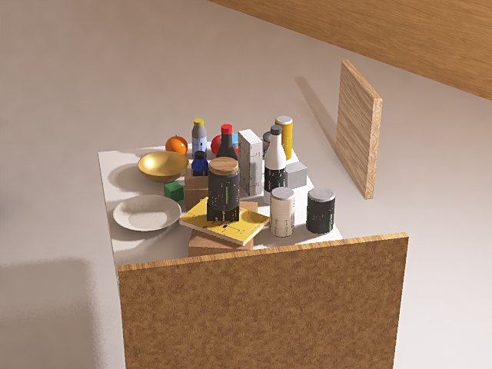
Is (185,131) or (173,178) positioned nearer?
(173,178)

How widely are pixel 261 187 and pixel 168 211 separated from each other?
283 millimetres

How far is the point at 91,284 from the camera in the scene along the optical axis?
136.16 inches

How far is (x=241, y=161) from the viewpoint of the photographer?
2.54 meters

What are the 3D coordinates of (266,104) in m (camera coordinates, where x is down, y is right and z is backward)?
(-0.441, 0.113, -4.889)

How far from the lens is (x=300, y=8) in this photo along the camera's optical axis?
18.946 feet

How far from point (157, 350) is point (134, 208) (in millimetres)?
631

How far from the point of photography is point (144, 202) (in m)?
2.48

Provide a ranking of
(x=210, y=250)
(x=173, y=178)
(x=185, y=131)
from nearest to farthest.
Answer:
(x=210, y=250)
(x=173, y=178)
(x=185, y=131)

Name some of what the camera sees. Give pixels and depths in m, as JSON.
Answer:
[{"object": "block", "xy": [295, 175], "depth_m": 2.552}]

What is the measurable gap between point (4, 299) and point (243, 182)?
4.267 ft

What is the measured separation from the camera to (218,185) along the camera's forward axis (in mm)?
2211

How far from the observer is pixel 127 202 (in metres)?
2.46

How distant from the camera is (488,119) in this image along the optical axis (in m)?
4.75

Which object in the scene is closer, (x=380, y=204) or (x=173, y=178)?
(x=173, y=178)

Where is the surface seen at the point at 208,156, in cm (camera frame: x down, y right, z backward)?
(-8.7, -11.6, -274.1)

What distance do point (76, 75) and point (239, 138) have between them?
2922mm

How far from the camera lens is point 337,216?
390.0 centimetres
